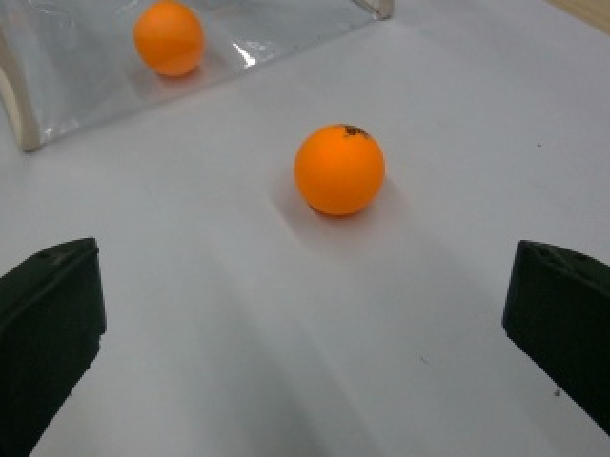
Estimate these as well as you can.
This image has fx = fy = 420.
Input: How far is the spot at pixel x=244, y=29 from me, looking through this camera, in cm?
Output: Around 27.6 cm.
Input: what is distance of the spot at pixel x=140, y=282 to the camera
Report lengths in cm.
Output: Roughly 17.3 cm from the viewpoint.
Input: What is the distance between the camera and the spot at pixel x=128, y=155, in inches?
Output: Looks like 8.4 in.
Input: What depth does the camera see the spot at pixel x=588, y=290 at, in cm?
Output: I'd estimate 7.5 cm.
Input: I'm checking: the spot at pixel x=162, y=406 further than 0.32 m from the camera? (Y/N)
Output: N
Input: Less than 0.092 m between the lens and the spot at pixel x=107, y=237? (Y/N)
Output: N
